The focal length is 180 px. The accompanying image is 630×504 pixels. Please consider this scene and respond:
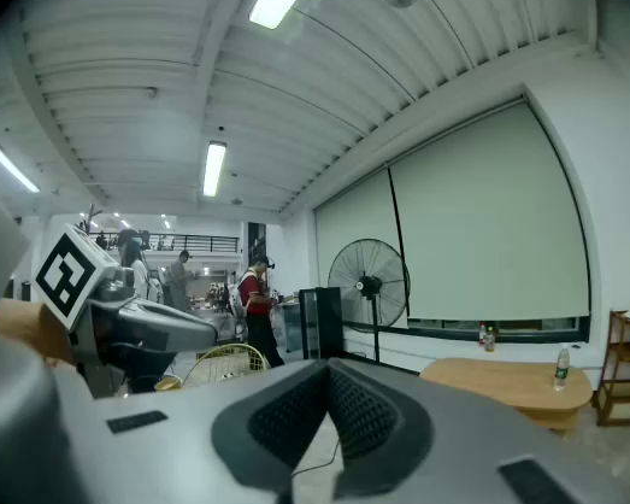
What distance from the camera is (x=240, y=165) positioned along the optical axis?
2.62m

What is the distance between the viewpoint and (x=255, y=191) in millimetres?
3404

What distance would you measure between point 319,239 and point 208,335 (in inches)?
127.73

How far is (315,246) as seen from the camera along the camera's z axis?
11.289 feet

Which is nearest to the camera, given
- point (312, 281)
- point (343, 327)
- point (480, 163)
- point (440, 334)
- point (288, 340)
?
point (480, 163)

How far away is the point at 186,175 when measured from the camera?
2.53m

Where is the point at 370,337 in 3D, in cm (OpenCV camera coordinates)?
(68.7, 105.3, 205.3)

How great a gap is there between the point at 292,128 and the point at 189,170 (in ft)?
5.56

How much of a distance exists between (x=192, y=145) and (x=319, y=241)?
8.156ft

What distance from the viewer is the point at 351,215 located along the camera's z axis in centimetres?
273.8

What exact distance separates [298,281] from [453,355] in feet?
9.43

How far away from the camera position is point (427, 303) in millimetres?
1666

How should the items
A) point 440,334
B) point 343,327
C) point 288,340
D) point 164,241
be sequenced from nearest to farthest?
point 440,334
point 343,327
point 288,340
point 164,241

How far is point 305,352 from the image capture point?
6.138 feet

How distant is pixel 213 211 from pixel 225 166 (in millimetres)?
1383

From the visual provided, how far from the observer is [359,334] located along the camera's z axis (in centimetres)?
220.2

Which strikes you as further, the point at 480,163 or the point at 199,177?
the point at 199,177

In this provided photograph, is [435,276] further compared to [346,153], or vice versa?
[346,153]

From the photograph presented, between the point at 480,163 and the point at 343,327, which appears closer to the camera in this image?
the point at 480,163

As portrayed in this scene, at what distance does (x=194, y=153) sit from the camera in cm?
212.5

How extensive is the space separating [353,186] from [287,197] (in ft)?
5.10

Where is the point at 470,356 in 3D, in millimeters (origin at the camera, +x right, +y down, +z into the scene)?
(1314, 858, 1087)

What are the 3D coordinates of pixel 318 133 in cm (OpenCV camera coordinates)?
(3.2, -152.9, 215.8)
